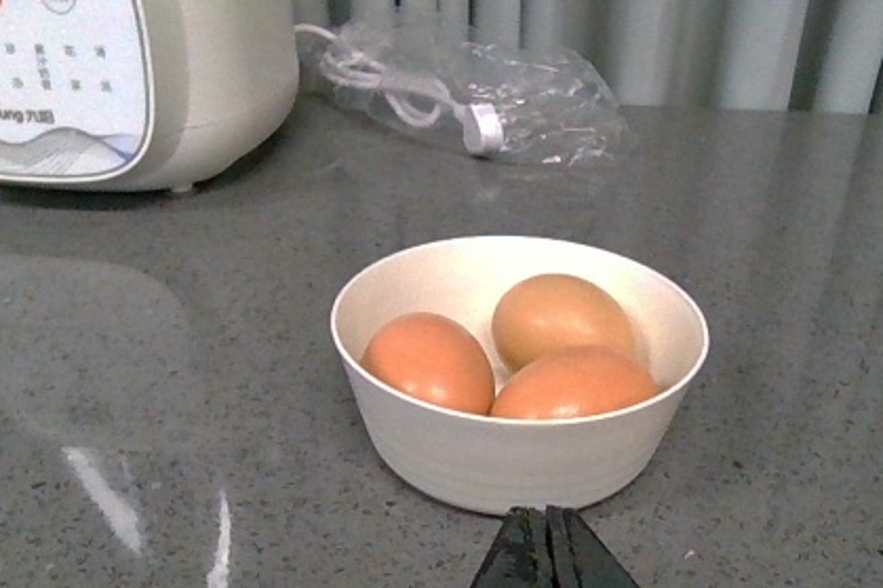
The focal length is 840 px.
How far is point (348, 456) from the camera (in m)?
0.278
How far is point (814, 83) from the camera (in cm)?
67.5
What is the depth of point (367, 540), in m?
0.246
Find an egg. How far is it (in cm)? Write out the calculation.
Location: (426, 355)
Opposite edges: (375, 333), (494, 386)
Span in pixels = sqrt((494 - 375)^2 + (386 - 333)^2) = 130 px
True span: about 4.2 cm
Depth = focal length * true span / span in pixels = 840 * 4.2 / 130 = 27.1 cm
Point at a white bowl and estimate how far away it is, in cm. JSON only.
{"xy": [483, 464], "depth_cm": 23.1}
